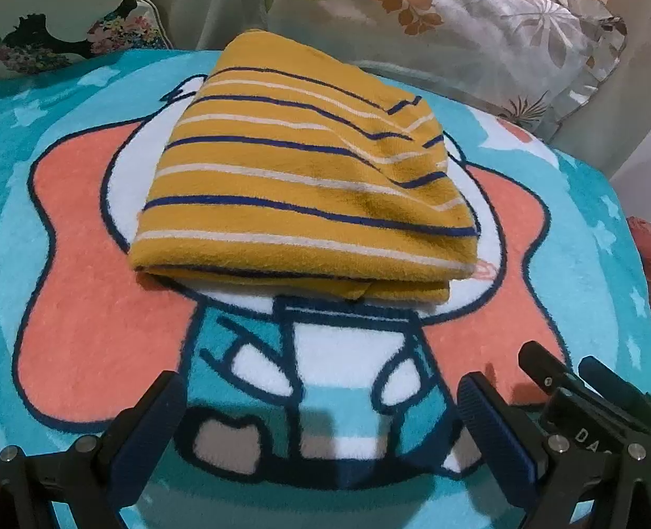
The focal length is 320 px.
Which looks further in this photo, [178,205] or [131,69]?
[131,69]

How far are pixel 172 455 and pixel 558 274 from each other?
0.359 meters

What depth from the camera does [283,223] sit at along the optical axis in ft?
0.560

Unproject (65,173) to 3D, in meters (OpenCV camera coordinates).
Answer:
(-0.233, -0.085, 0.213)

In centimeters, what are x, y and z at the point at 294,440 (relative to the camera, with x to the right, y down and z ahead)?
(-1.7, 9.9, 16.3)

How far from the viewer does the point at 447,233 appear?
0.583 feet

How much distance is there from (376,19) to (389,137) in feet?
0.672

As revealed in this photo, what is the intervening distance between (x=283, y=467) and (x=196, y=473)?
50mm

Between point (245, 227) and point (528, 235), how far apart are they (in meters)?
0.274

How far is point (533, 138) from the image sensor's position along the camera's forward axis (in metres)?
0.377

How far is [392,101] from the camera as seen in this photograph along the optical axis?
242 mm

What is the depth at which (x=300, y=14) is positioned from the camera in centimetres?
29.7

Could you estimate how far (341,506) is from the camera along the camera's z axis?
14.8cm

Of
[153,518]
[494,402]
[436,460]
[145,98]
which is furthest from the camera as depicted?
[145,98]

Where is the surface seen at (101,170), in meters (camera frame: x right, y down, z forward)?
(-0.192, -0.083, 0.220)

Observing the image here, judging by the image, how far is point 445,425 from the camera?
0.598 ft

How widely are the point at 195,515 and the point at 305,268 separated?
157 millimetres

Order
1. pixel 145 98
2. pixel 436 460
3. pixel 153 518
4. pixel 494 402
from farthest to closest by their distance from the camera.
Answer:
1. pixel 145 98
2. pixel 436 460
3. pixel 153 518
4. pixel 494 402

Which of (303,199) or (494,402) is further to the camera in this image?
(303,199)

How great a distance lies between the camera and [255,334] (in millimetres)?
188

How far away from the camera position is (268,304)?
19.9 centimetres

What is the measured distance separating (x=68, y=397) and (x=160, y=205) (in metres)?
0.135
